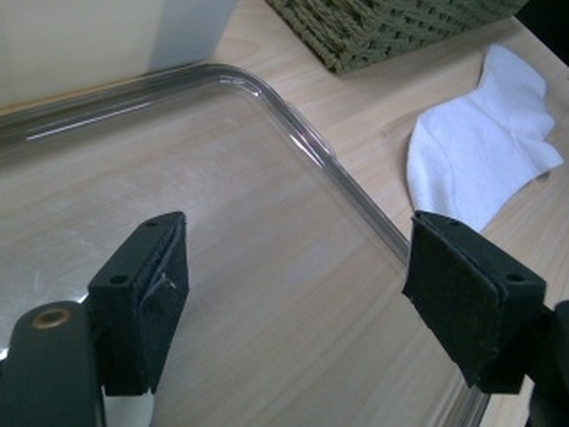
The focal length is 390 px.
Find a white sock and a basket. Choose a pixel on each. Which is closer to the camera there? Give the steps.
White sock: pixel (479, 152), depth ~ 27.1 cm
Basket: pixel (356, 31), depth ~ 22.5 cm
Compare the depths: 22.5 < 27.1
Closer: basket
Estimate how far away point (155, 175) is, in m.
0.16
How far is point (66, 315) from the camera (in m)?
0.07
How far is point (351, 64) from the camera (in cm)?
24.9
